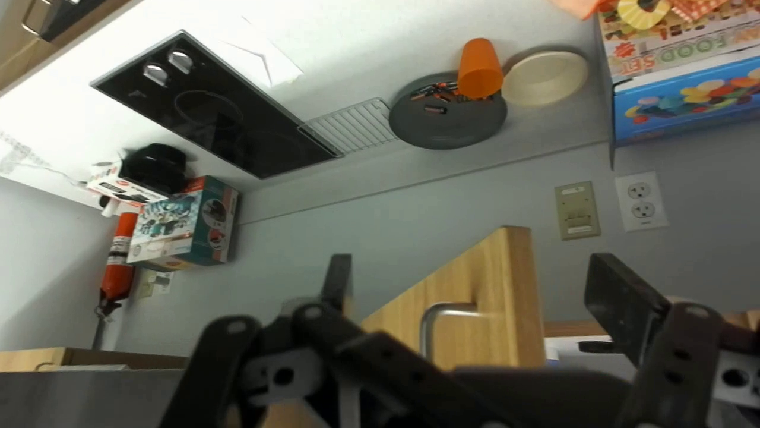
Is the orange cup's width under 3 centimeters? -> no
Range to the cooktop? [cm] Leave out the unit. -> 99.7
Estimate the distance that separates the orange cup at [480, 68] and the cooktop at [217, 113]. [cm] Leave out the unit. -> 60.4
